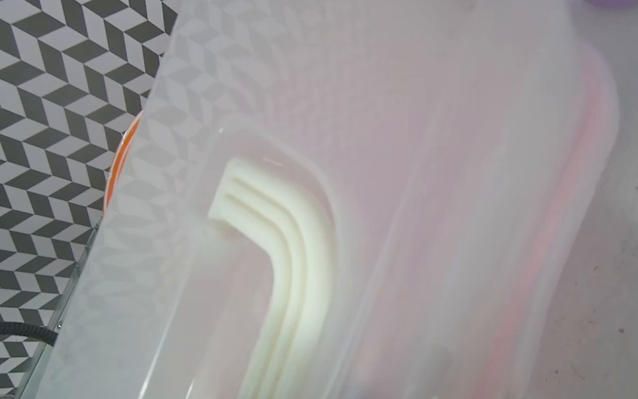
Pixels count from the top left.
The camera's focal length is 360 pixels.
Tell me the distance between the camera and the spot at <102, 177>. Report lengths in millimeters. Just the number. 471
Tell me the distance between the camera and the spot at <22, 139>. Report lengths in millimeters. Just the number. 401
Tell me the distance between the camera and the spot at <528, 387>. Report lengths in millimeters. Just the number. 147
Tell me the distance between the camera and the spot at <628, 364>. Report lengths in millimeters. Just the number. 133
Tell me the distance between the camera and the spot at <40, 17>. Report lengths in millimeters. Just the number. 370
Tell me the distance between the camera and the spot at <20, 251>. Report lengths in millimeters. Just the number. 450
